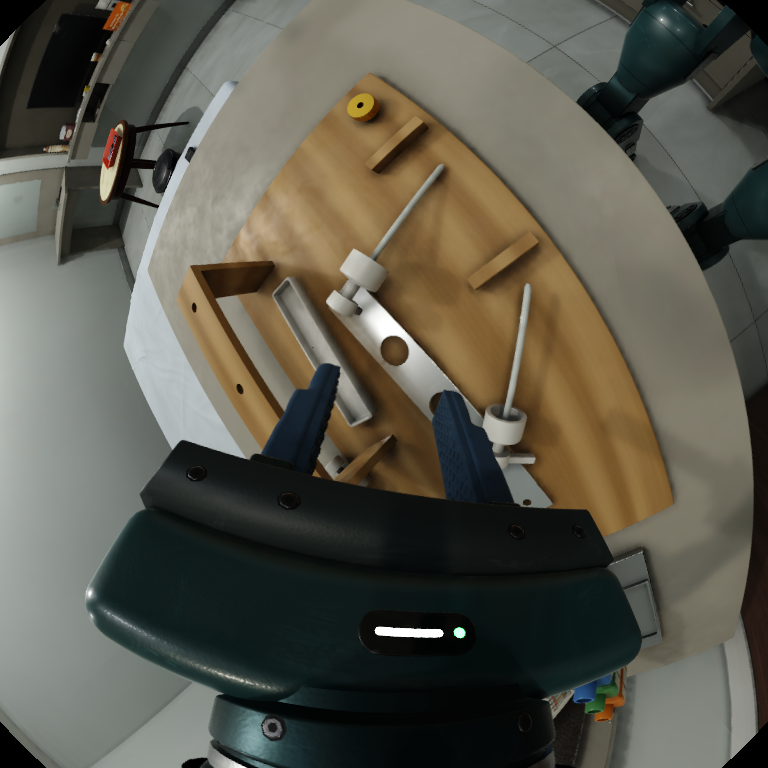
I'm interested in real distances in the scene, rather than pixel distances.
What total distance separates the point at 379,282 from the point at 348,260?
0.03 metres

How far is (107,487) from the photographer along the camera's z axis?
1338 mm

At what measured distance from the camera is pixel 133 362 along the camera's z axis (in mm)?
1306

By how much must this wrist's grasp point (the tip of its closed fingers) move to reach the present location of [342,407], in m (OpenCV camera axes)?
(-0.043, 0.018, 0.149)

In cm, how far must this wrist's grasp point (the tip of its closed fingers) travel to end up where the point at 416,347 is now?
10.9

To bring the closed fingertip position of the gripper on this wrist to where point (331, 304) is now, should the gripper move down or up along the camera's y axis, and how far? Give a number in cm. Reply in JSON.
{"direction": "up", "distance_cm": 6.4}

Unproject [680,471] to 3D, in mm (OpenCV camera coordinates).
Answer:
(272, 80, 181)

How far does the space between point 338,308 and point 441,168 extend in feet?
0.45

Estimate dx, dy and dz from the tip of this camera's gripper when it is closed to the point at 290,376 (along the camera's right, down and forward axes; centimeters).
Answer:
(-10.7, -1.4, 18.4)

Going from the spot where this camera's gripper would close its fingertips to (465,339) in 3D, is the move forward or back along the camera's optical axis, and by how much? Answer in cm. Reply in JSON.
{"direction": "forward", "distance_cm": 8.4}

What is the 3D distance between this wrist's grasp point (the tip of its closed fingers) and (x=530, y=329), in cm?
13.1

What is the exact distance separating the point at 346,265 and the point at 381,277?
0.03 m

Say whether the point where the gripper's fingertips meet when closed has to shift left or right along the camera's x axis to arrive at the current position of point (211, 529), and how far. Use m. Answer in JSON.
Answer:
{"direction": "left", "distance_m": 0.034}

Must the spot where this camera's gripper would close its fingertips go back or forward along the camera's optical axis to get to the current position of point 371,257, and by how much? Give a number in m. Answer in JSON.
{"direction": "forward", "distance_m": 0.064}

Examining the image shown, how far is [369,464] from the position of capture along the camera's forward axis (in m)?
0.25

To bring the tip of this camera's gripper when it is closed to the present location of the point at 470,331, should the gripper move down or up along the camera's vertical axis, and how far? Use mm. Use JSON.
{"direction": "up", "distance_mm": 47}

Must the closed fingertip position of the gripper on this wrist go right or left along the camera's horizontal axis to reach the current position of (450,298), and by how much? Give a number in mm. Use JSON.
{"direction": "right", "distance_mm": 50}

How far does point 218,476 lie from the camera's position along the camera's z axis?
2.18 inches

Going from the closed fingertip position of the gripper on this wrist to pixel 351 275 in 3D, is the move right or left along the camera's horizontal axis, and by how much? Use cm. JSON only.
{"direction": "left", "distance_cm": 2.5}

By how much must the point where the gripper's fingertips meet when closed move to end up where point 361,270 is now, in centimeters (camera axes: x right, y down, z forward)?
(-1.8, -8.5, 5.4)
